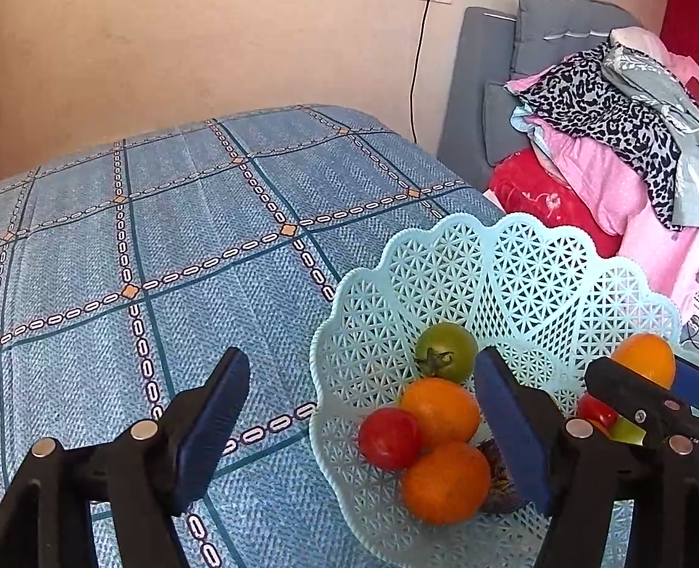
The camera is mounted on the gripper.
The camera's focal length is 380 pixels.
Prompt: Which has the lower depth value, the blue checked counter @ (x=115, y=253) or the green tomato @ (x=448, y=350)?
Response: the green tomato

Prompt: Which has the lower depth value, the pale lattice basket @ (x=424, y=271) or the red tomato @ (x=389, y=437)?
Response: the red tomato

Prompt: Which has the lower depth value, the large orange fruit @ (x=643, y=358) or the surface at (x=355, y=215)?
Response: the large orange fruit @ (x=643, y=358)

Prompt: Which has the lower depth value, the surface at (x=450, y=522) or the surface at (x=603, y=232)?
Response: the surface at (x=450, y=522)

